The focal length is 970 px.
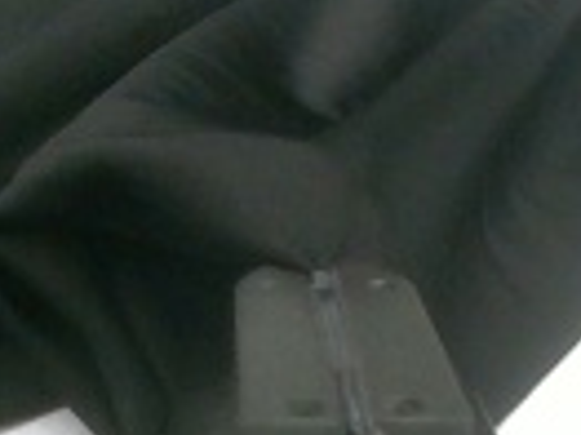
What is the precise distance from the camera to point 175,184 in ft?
0.491

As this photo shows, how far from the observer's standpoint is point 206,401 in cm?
15.2

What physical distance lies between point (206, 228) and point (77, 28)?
0.200 feet

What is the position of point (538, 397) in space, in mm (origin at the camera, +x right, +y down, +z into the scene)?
(46, 33, 180)

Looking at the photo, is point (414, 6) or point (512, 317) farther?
point (414, 6)

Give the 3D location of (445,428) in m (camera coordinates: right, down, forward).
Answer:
(0.012, 0.017, 0.078)

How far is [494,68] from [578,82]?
27mm

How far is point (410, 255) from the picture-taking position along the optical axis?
172 mm

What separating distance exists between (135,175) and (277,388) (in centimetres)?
7.2

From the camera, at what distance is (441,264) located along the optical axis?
0.573 ft

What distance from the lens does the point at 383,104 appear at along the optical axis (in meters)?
0.190

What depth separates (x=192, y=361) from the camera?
15.4 centimetres

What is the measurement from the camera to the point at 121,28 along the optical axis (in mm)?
187

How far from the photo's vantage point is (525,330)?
18.1 centimetres

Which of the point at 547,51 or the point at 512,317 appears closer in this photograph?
the point at 512,317

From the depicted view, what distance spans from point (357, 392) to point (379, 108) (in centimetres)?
11.2

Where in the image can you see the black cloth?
[325, 166]
